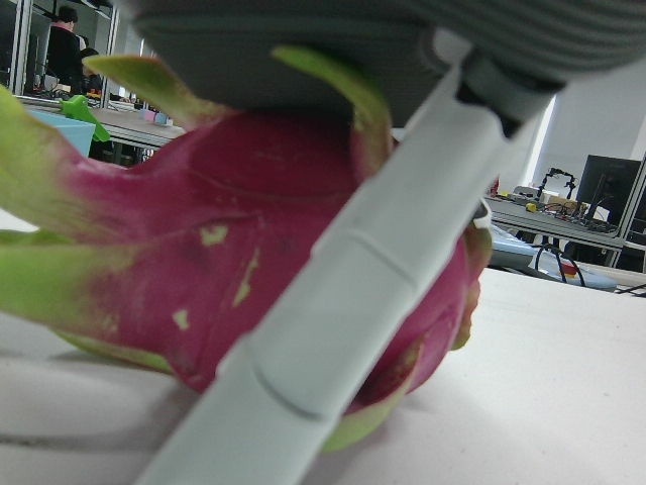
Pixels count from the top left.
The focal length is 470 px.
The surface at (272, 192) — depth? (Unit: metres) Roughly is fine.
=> 0.11 m
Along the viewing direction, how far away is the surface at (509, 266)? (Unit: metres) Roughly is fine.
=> 0.59 m
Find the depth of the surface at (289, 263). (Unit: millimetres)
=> 108 mm
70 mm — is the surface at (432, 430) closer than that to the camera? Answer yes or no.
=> No
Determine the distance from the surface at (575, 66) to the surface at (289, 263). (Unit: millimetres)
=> 68 mm
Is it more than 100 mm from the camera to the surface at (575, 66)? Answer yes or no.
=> No
